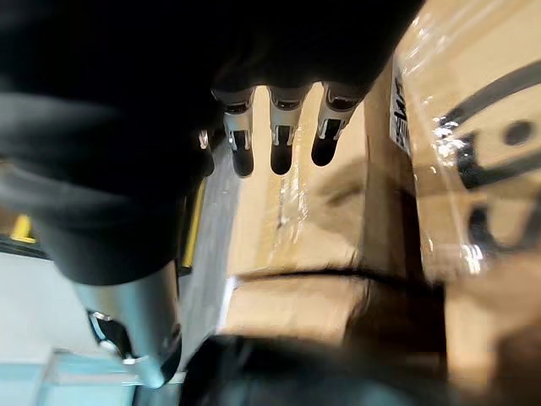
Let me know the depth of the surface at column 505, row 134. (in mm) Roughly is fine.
121
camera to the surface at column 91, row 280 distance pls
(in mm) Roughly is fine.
66
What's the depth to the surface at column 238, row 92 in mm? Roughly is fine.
73
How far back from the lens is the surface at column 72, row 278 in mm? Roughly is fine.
67
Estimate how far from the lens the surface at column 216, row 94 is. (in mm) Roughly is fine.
59
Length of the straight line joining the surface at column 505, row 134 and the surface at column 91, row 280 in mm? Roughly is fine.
177
